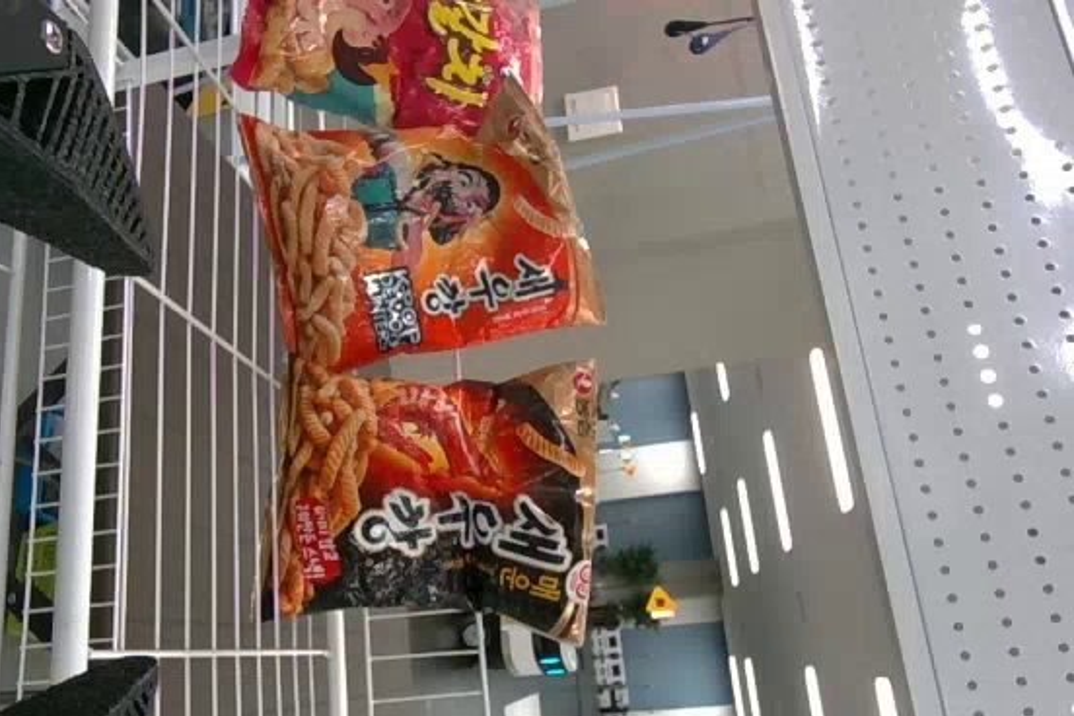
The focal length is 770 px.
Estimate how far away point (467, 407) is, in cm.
46.5
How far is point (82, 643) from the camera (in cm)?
27.6
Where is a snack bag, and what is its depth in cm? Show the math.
Location: (419, 242)
Edges: (271, 248), (568, 193)
Span in the image = √((568 - 271)² + (248 - 193)²) = 302 px
True span ≈ 19.5 cm
Distance = focal length · true span / span in the image = 770 · 19.5 / 302 = 49.7 cm
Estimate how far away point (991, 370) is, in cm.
47.1
